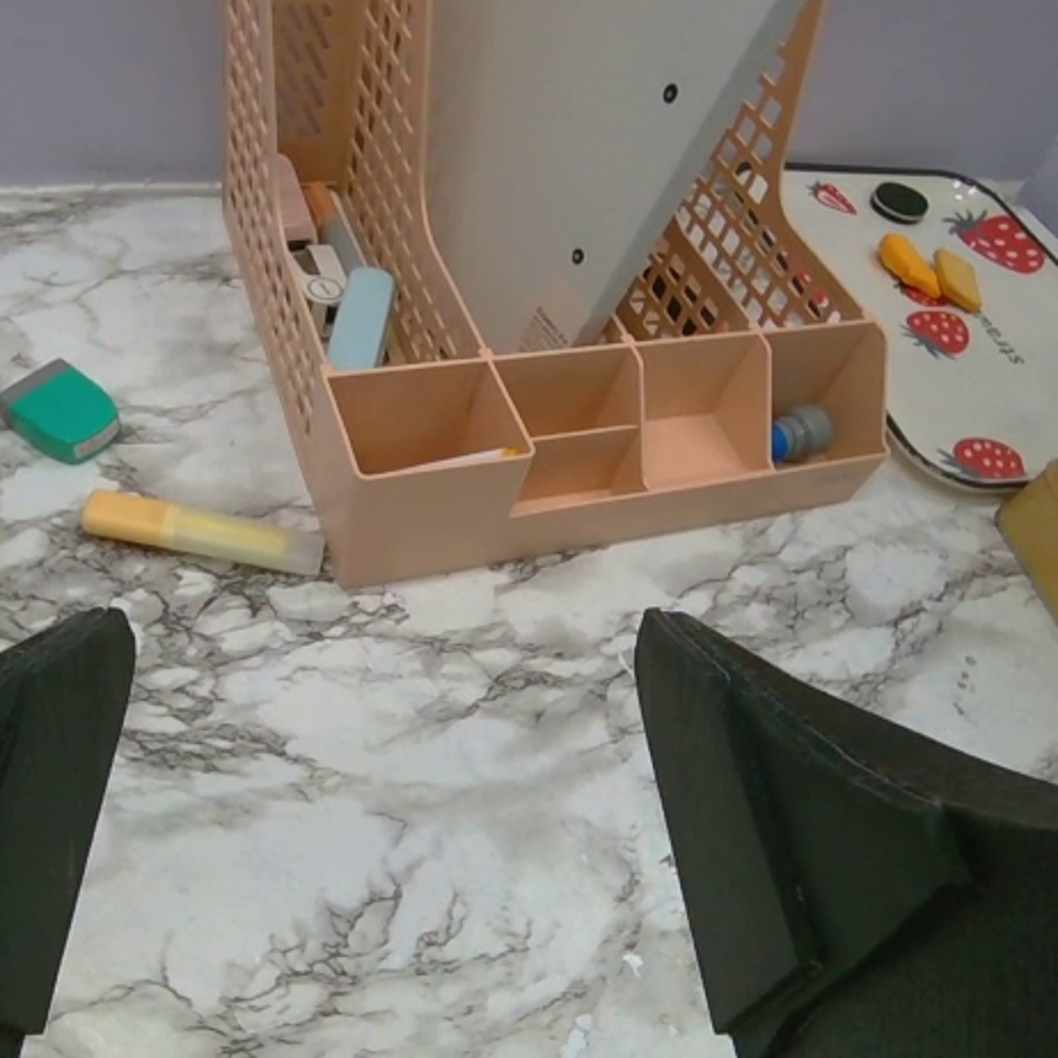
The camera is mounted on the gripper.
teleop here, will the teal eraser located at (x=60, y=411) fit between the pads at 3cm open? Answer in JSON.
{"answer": false}
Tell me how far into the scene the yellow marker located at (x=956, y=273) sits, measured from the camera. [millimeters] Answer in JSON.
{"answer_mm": 696}
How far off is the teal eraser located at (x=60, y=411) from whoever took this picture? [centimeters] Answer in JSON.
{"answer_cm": 46.4}
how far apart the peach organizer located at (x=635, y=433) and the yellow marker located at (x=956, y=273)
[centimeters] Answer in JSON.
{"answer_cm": 41.2}
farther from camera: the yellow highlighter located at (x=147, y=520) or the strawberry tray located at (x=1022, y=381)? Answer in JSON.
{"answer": "strawberry tray"}
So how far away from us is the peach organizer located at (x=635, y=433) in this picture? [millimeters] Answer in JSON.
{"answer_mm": 464}
